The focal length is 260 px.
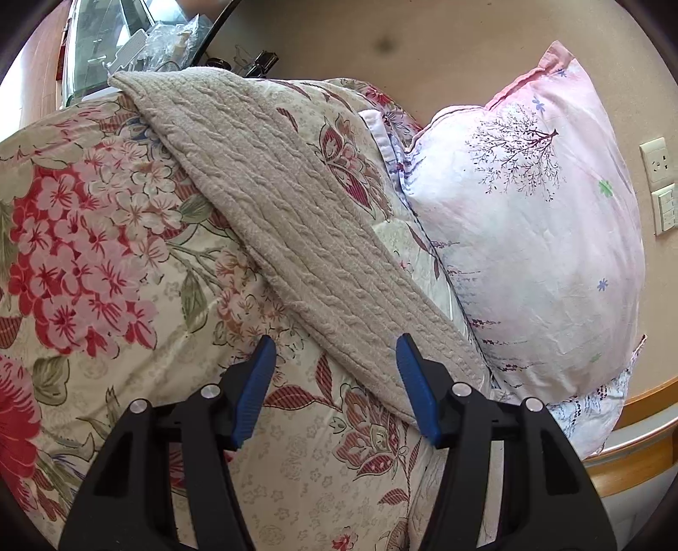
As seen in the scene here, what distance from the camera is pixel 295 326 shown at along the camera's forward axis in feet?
0.466

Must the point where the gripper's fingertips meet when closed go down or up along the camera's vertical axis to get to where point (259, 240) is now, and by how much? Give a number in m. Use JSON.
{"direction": "up", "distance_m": 0.053}

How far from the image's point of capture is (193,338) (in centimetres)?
9.8

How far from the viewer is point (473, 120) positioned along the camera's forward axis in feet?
0.810

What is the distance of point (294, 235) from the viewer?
0.489ft

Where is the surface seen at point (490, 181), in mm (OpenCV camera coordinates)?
(167, -104, 235)

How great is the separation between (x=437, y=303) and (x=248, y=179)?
230 mm

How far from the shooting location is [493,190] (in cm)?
23.5

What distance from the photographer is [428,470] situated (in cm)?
19.4

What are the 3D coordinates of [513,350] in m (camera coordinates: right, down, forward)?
(0.245, 0.103, 0.292)

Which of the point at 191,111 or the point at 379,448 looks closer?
the point at 191,111

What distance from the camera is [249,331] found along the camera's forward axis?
0.120m

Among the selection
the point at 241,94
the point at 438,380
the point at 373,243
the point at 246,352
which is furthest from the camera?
the point at 373,243

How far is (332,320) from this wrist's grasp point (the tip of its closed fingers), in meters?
0.023

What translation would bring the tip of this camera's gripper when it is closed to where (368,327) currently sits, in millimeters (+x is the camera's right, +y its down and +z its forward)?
(21, 0, 46)

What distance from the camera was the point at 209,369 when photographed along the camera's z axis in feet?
0.326

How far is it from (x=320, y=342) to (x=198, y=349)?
0.070 metres

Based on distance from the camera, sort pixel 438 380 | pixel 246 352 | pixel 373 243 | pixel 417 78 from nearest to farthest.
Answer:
pixel 438 380, pixel 246 352, pixel 373 243, pixel 417 78

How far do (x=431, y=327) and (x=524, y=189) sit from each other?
0.614 feet

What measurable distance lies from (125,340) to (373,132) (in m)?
0.305

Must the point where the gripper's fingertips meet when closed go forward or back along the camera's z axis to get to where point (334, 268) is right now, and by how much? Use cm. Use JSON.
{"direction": "forward", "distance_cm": 3.7}

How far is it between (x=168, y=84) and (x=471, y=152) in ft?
0.974

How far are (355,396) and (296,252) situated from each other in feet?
0.330

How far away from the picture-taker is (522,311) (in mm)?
259

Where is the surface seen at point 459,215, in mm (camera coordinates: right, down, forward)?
(136, -69, 262)

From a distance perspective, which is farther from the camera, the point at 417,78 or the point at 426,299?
the point at 417,78
